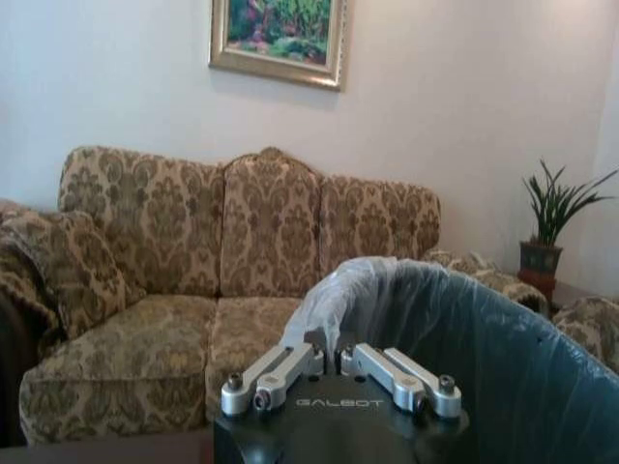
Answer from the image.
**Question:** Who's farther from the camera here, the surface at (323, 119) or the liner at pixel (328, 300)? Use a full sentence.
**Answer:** Of the surface at (323, 119) and the liner at pixel (328, 300), the one farther from the camera is the surface at (323, 119).

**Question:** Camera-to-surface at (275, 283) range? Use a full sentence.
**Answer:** Judging by eye, the surface at (275, 283) is 169 cm from the camera.

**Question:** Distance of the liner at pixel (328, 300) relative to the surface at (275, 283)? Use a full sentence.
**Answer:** The direct distance between the surface at (275, 283) and the liner at pixel (328, 300) works out to 147 cm.

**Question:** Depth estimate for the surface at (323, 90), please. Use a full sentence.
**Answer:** Seen from the camera, the surface at (323, 90) lies at a depth of 204 cm.

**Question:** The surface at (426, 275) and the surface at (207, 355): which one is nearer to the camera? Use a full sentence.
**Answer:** Between the surface at (426, 275) and the surface at (207, 355), the one that comes first in depth is the surface at (426, 275).

